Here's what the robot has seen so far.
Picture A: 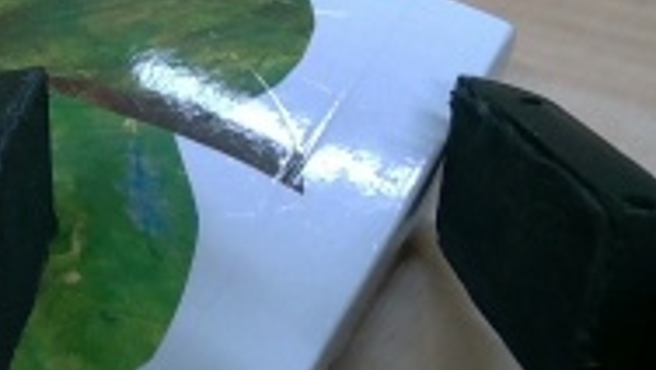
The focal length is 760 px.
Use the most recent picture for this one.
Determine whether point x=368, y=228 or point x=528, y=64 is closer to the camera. point x=368, y=228
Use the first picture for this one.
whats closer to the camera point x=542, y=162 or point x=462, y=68 point x=542, y=162
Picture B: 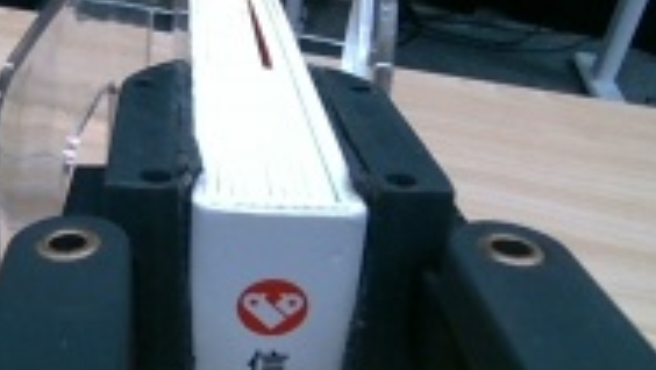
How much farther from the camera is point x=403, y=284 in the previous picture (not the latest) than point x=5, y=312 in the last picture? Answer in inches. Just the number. 2.2
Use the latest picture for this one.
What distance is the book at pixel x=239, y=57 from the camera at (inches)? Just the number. 4.1
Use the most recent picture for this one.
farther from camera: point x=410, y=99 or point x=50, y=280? point x=410, y=99
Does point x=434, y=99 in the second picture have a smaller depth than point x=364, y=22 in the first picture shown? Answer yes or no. no
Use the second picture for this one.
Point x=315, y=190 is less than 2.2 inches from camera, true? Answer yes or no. no
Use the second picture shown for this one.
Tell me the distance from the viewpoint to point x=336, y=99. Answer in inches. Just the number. 3.8
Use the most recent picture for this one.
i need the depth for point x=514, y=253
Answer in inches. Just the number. 3.1
